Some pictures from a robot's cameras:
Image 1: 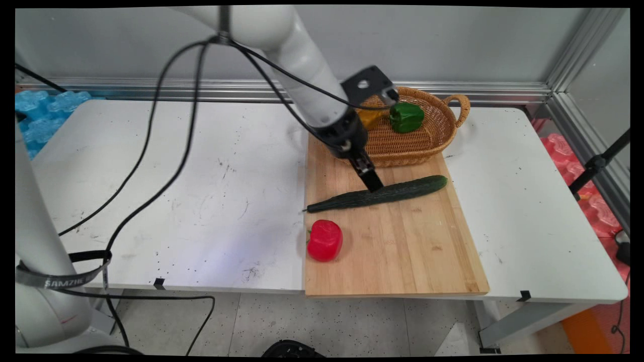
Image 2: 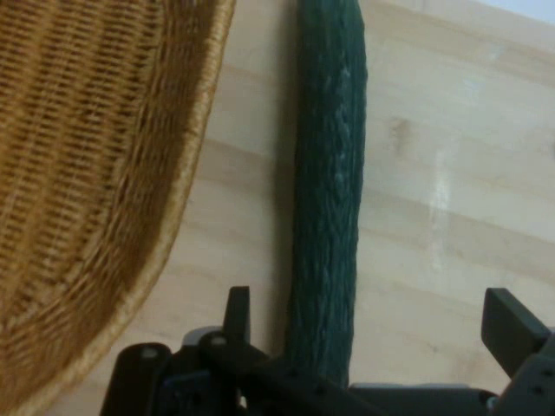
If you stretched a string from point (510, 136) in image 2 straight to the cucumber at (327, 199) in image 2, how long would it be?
13.7 cm
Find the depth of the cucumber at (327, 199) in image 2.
27.0 cm
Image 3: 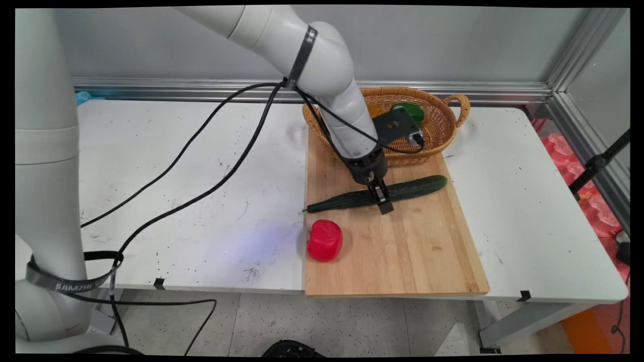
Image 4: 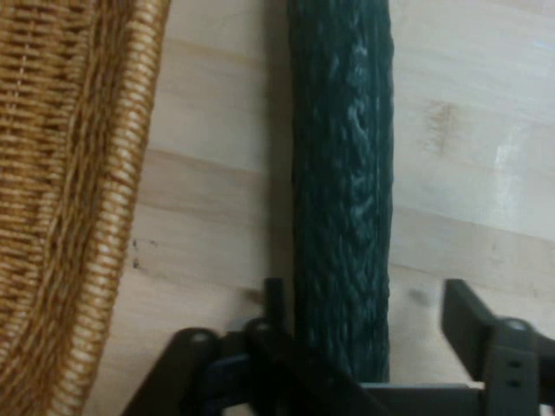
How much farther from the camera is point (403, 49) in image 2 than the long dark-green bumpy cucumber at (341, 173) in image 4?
14.7 cm
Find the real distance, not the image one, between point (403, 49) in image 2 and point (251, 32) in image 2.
9.6 cm
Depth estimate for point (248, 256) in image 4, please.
21.9 cm
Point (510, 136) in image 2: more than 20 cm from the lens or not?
yes
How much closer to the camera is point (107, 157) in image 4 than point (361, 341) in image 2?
14.5 cm
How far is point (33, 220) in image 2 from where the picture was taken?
28.5 cm
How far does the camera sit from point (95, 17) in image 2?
31.4 cm
